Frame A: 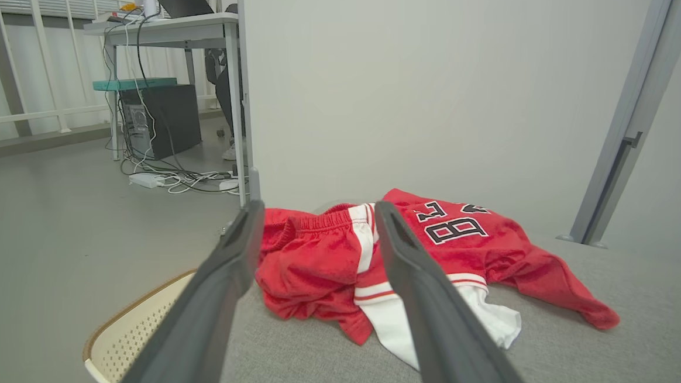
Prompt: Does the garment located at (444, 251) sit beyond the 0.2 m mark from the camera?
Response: yes

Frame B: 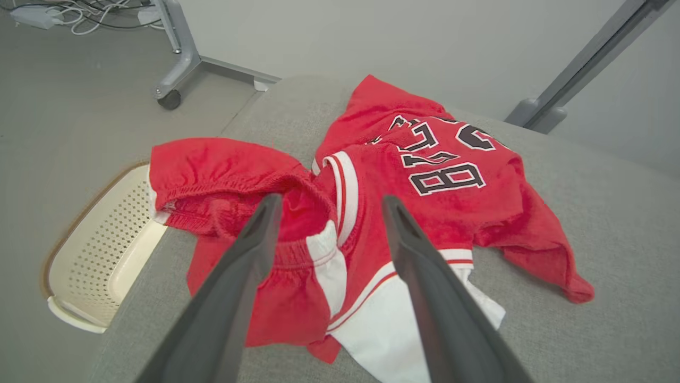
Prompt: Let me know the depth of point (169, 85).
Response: approximately 0.779 m

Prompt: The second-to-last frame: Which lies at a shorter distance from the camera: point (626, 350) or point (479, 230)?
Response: point (626, 350)

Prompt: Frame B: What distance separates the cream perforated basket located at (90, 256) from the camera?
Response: approximately 0.492 m

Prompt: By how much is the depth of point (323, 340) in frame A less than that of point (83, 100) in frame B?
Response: 0.542 m

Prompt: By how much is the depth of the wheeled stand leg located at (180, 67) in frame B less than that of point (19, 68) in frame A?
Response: 0.903 m

